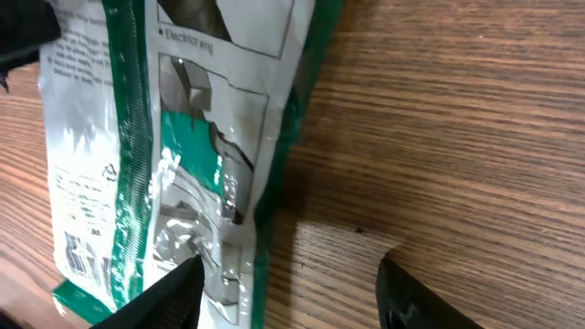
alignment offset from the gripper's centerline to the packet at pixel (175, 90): left 35 mm and up 54 mm
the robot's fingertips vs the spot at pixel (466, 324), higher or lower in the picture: higher
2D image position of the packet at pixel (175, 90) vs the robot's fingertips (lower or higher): higher
